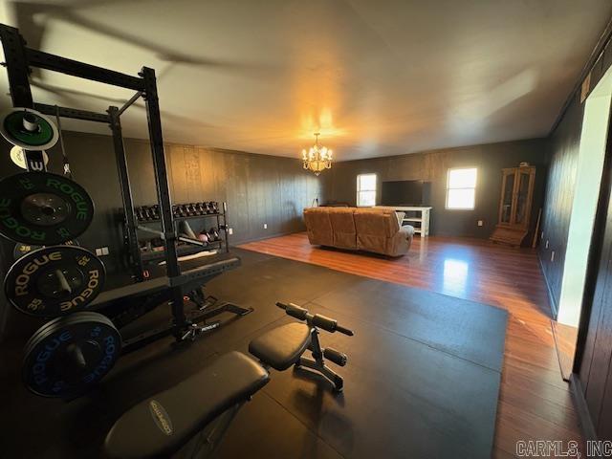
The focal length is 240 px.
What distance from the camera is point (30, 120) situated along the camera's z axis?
1.38m

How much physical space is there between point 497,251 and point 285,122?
4770 millimetres

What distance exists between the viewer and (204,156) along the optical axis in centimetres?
561

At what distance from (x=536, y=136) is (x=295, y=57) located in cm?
581

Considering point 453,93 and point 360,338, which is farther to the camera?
point 453,93

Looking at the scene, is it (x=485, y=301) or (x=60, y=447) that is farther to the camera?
(x=485, y=301)

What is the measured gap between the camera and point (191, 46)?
174 cm

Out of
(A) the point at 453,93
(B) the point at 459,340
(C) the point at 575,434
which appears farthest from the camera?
(A) the point at 453,93

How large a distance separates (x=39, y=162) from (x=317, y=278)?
3075mm

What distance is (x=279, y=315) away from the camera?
266cm

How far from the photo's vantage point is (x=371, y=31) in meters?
1.59

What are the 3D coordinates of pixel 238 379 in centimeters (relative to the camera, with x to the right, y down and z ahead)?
(-29, 65, 106)

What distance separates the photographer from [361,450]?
1252mm

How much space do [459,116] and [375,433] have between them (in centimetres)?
397

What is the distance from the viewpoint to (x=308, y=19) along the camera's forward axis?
1476mm

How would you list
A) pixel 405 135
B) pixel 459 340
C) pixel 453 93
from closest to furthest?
pixel 459 340, pixel 453 93, pixel 405 135

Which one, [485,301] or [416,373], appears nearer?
[416,373]

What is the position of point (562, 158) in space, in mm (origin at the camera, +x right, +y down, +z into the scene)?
(3407, -945, 3223)

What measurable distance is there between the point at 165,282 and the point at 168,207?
2.12ft

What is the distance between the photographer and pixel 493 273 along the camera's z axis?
12.1 feet

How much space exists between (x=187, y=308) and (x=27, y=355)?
1.61m

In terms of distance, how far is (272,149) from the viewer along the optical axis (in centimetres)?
604

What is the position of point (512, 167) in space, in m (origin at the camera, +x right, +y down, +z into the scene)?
(4.63, -1.39, 5.46)
